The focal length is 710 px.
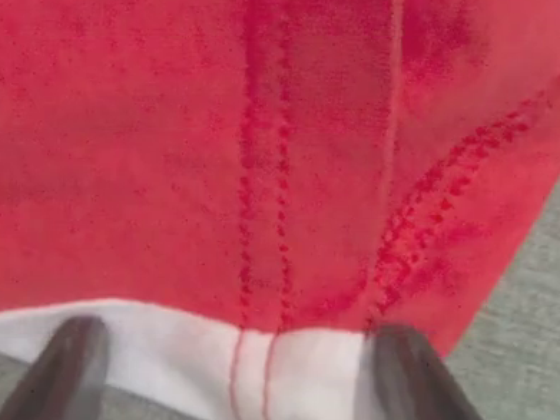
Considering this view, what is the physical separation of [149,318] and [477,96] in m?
0.057

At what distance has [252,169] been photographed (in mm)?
103

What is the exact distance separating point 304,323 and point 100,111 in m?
0.042

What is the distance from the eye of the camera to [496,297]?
10.2cm

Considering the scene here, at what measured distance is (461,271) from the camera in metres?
0.103

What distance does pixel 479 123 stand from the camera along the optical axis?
109mm

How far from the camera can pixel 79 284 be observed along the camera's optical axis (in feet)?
0.329

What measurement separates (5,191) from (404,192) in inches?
2.31

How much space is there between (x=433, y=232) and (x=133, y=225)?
4.3cm

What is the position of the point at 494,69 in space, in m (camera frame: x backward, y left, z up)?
(-0.105, -0.030, 0.019)

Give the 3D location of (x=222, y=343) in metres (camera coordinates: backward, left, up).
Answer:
(-0.098, 0.008, -0.019)

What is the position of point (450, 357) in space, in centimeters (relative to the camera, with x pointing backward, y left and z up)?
(-9.9, -2.4, -2.1)

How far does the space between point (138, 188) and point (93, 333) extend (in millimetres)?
22

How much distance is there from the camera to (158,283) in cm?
10.1

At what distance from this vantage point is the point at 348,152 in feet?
0.333

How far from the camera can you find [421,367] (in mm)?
92

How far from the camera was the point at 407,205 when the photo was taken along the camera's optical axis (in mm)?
106
